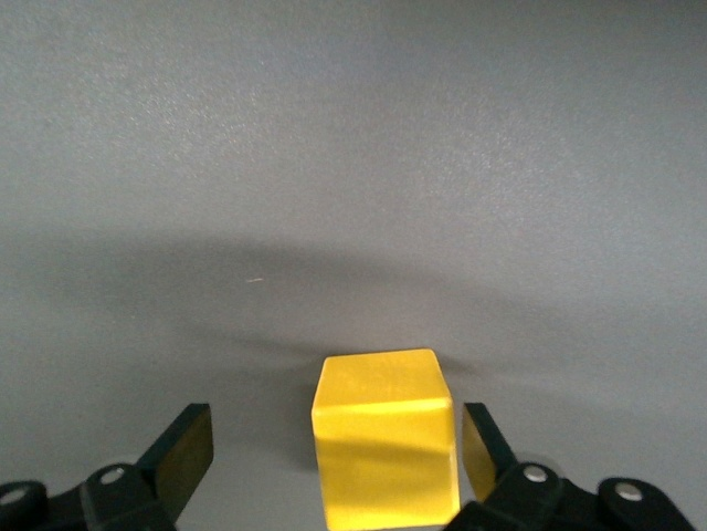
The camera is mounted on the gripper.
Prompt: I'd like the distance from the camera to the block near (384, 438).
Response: 5.6 inches or so.

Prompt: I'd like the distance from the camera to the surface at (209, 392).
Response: 7.7 inches or so.

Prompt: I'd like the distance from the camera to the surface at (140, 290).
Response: 7.5 inches or so.

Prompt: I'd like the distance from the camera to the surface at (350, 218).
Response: 7.3 inches or so.

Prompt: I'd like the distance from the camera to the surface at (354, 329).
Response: 7.6 inches or so.

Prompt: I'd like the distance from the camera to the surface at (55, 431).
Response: 7.8 inches or so.

